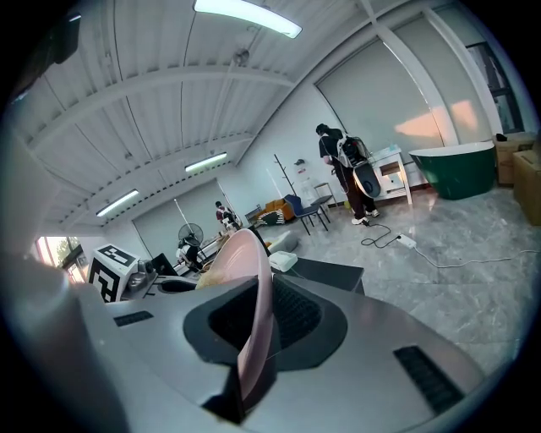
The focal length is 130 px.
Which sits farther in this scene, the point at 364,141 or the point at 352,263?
the point at 364,141

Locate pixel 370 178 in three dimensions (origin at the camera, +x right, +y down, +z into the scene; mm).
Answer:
(1310, -467, 1390)

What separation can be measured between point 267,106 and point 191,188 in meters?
3.521

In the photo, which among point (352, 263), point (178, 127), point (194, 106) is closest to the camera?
point (352, 263)

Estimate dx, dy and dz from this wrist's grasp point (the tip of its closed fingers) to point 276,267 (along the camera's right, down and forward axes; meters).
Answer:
(0.031, 0.145, 0.349)

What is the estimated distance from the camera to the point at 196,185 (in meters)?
4.147

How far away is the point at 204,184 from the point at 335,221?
435.1 cm

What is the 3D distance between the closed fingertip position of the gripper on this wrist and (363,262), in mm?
1427

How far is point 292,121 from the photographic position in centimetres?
254.3

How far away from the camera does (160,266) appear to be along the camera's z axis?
2578 mm

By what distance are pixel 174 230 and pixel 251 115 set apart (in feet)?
13.850

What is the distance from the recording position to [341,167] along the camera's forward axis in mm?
1558

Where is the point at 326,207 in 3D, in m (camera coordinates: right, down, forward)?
(1.277, -0.158, 2.759)

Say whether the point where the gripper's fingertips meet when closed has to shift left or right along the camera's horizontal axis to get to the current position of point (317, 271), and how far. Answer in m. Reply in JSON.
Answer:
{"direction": "right", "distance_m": 0.144}

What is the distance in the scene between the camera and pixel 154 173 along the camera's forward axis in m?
2.535

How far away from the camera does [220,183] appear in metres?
4.556

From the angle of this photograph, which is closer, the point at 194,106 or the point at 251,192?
the point at 194,106

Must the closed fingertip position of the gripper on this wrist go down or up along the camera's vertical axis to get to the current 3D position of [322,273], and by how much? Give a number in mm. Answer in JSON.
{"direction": "down", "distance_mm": 112}

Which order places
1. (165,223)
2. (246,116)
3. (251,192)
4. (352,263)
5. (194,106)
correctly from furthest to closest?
(251,192) > (165,223) > (246,116) > (194,106) > (352,263)

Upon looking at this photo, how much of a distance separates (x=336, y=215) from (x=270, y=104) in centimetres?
295.0

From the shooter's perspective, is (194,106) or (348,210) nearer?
(194,106)

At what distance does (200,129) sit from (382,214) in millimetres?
3677

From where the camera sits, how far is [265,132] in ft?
10.589

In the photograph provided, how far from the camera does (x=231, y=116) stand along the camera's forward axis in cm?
234.3

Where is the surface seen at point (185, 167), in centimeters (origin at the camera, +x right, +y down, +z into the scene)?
(-205.0, -113.1, 266.6)

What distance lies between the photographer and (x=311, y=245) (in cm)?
190.0

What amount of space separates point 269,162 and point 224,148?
1.470 m
